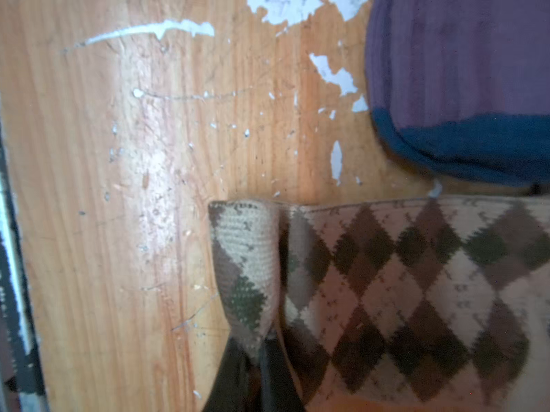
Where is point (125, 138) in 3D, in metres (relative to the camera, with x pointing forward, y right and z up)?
(0.089, -0.062, 0.026)

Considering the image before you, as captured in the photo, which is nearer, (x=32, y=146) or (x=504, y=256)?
(x=32, y=146)

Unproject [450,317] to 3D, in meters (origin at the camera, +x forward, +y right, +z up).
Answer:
(0.106, 0.073, -0.044)

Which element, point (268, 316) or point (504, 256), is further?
point (504, 256)

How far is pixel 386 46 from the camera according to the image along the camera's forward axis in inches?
3.41

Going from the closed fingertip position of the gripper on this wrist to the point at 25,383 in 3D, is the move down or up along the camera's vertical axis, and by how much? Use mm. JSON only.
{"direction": "down", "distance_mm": 32}

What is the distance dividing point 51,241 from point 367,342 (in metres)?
0.143

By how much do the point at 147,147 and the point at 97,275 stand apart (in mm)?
57

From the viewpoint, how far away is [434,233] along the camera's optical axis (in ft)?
0.344

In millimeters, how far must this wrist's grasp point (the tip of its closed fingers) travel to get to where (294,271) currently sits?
29

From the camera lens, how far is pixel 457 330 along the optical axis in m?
0.106

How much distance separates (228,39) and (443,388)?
0.522 feet

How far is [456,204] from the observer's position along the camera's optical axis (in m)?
0.104

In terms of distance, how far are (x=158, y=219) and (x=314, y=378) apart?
91mm

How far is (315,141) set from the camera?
9.8 cm

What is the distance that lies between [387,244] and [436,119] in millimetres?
49

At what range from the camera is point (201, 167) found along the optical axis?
94 mm

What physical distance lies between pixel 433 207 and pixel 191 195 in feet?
0.334

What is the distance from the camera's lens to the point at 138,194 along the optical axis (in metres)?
0.092

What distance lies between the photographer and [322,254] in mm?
98

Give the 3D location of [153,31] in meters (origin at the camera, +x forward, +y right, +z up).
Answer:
(0.084, -0.048, 0.064)

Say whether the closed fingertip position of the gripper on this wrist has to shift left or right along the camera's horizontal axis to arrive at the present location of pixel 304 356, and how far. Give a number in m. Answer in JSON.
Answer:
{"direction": "right", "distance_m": 0.022}

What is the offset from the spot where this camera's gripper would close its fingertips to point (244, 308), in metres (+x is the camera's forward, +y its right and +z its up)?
(-0.017, 0.000, 0.016)

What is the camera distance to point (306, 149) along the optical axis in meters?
0.098
